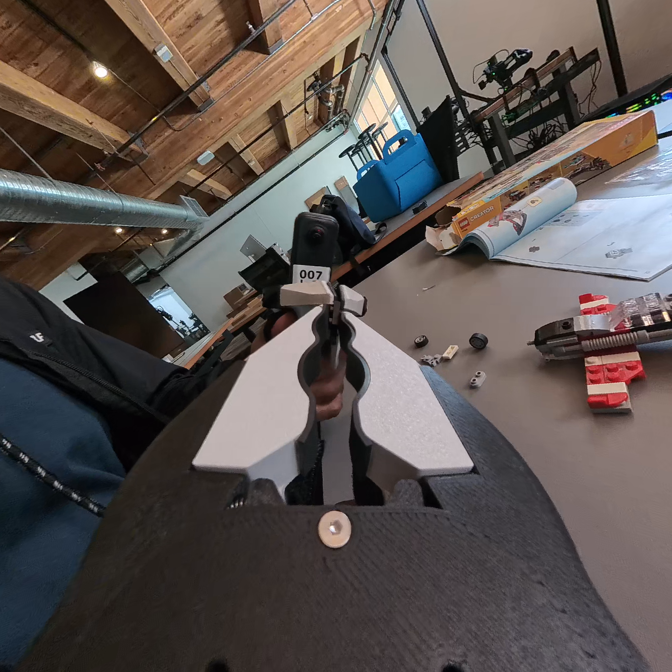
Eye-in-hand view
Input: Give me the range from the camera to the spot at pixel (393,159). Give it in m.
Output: 1.364 metres
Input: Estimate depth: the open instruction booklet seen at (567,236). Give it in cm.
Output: 32.2 centimetres
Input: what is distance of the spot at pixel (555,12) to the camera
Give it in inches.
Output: 90.6 inches
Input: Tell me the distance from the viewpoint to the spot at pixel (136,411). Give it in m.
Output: 0.305 metres
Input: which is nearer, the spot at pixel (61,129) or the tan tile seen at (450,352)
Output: the tan tile seen at (450,352)
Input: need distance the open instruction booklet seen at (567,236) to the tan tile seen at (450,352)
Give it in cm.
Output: 20.8 centimetres
